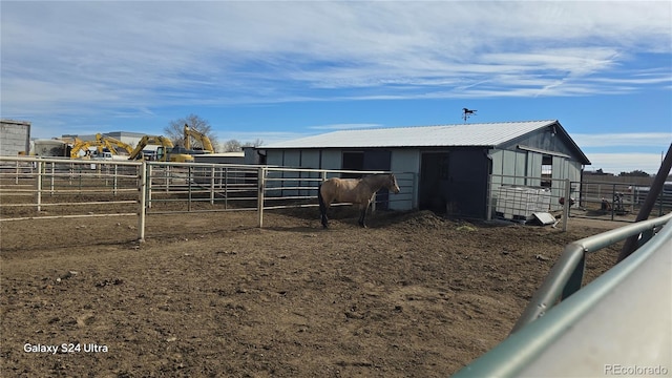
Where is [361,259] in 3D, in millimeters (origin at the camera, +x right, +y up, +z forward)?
(382, -1053, 6195)

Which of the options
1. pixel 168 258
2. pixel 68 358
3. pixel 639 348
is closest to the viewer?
pixel 639 348

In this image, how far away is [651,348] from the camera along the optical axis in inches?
32.8

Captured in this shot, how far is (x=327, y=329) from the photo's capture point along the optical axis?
348 centimetres

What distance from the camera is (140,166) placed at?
263 inches

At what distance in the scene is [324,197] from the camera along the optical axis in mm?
10164

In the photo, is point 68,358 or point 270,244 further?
point 270,244

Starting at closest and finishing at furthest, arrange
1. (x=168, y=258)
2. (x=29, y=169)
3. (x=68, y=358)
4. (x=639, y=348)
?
(x=639, y=348) → (x=68, y=358) → (x=168, y=258) → (x=29, y=169)

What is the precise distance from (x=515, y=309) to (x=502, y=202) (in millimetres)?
7649

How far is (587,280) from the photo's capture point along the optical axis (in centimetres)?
528

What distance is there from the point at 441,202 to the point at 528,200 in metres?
2.80

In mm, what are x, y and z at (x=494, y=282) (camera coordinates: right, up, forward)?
(2004, -1191, 5289)

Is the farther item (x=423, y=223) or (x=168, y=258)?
(x=423, y=223)

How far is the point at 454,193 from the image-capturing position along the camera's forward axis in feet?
40.1

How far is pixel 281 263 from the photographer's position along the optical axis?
223 inches

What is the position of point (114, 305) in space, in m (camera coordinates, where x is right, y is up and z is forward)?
(-1.99, -1.04, 3.76)

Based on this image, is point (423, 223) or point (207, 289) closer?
point (207, 289)

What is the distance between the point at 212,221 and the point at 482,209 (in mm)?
7143

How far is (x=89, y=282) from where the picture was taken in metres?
4.36

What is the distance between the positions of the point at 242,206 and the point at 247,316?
10.8 meters

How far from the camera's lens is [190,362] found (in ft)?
9.12

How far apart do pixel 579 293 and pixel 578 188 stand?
66.8ft

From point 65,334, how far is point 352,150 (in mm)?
12761
